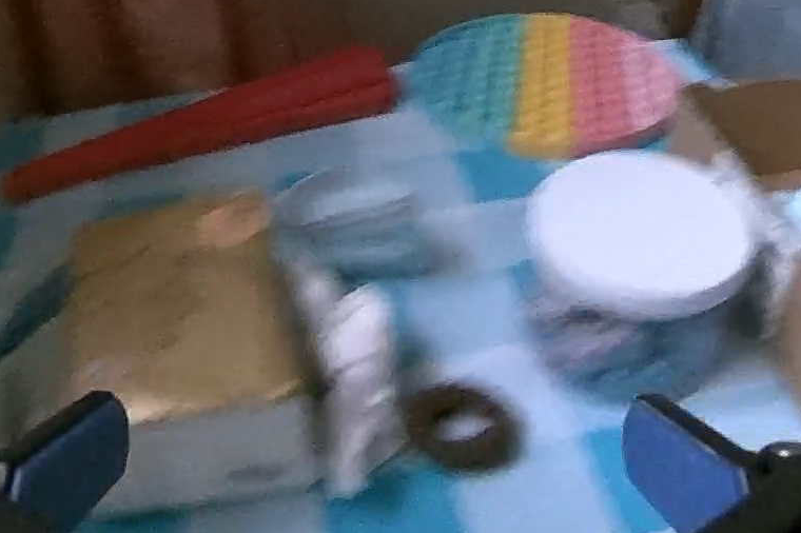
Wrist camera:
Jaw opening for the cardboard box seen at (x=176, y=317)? 92 millimeters
